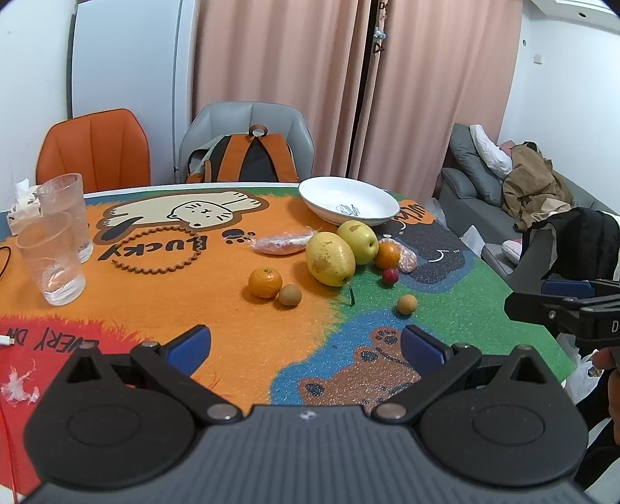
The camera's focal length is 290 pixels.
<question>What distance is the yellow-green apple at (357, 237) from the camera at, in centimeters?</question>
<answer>39.0 centimeters or so.</answer>
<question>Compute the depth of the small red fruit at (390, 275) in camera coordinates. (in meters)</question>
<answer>0.386 meters.</answer>
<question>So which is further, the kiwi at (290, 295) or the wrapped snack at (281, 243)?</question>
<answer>I'd go with the wrapped snack.</answer>
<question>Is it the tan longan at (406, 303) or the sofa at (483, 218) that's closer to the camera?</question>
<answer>I'd say the tan longan.</answer>
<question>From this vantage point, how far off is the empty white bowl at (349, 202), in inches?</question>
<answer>23.8 inches, roughly.</answer>
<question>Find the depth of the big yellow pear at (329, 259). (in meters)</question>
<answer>About 0.350 meters.</answer>
